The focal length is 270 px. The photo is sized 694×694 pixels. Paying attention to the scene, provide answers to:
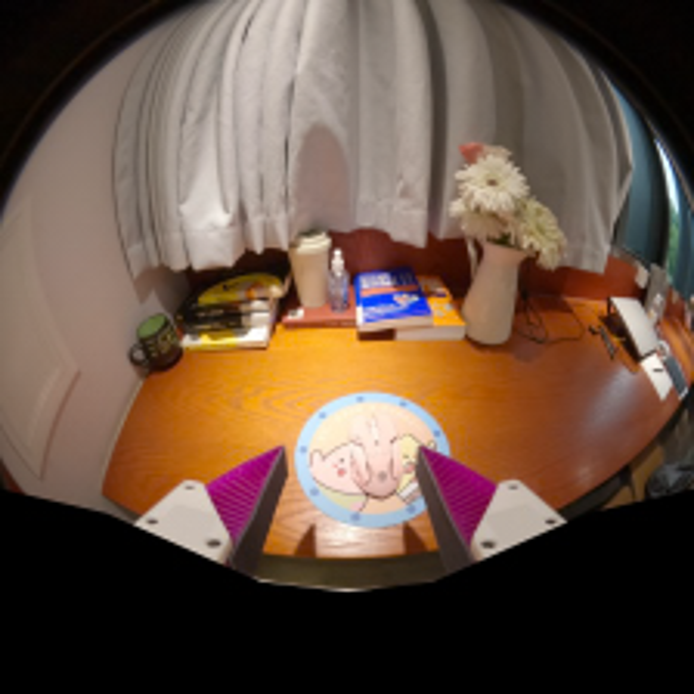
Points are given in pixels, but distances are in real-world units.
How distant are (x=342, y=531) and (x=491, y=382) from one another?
0.356 metres

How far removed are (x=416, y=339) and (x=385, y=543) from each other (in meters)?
0.387

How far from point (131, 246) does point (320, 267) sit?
421 mm

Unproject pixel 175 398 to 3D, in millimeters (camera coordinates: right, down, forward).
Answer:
(-333, 100, 440)

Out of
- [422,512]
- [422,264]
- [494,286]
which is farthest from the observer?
[422,264]

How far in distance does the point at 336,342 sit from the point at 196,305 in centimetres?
33.4

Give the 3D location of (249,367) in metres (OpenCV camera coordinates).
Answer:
(-0.190, 0.040, 0.501)

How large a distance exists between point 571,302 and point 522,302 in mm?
256

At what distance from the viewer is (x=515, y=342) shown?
0.525 meters

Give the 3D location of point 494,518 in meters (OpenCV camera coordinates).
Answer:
(0.053, 0.062, 0.071)

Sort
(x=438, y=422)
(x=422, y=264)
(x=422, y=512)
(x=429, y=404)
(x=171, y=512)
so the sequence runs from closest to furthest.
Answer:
1. (x=171, y=512)
2. (x=422, y=512)
3. (x=438, y=422)
4. (x=429, y=404)
5. (x=422, y=264)

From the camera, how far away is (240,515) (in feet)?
0.271

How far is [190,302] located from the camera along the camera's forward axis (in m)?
0.566

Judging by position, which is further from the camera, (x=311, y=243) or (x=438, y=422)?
(x=311, y=243)

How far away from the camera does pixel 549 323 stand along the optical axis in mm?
575

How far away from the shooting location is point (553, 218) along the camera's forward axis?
31.7 centimetres

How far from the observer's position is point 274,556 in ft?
0.825

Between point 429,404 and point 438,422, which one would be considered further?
point 429,404

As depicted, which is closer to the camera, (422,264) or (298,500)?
(298,500)

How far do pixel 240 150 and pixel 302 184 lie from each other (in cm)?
13.0

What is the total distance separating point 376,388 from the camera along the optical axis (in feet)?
1.480

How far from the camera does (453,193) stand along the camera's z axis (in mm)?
435

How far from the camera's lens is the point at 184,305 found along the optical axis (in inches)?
22.08
